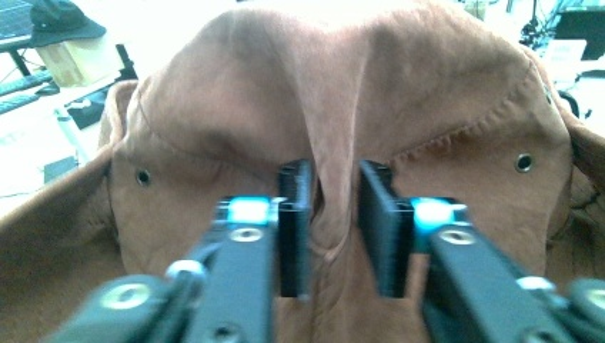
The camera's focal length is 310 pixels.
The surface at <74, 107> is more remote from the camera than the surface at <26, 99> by 1.12 m.
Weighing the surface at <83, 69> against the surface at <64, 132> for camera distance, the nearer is the surface at <83, 69>.
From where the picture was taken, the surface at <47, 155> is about 1.60 m away.
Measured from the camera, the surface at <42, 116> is 1.16 m away.
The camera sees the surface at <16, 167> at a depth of 1.48 m.
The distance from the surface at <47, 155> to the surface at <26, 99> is 0.46 m.
